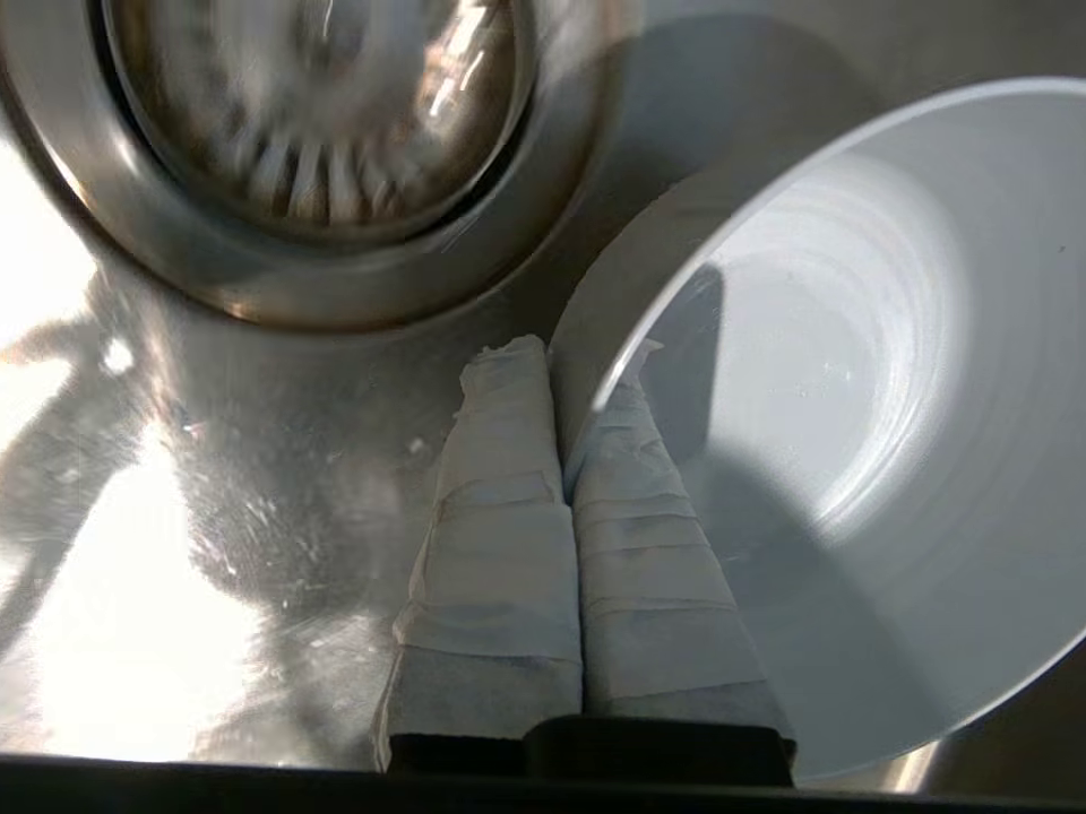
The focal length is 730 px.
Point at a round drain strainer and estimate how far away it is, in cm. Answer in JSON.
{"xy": [328, 109], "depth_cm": 15.2}
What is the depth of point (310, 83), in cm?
15.0
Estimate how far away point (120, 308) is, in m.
0.150
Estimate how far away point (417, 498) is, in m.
0.183
